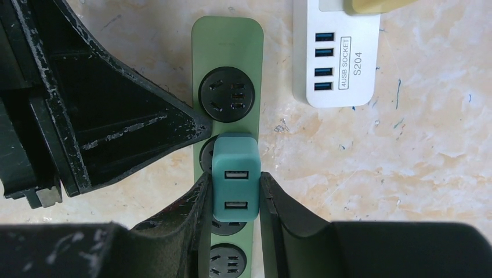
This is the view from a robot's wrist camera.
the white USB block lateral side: Right.
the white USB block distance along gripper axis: 64 mm.
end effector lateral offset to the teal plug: 2 mm to the left.
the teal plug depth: 129 mm.
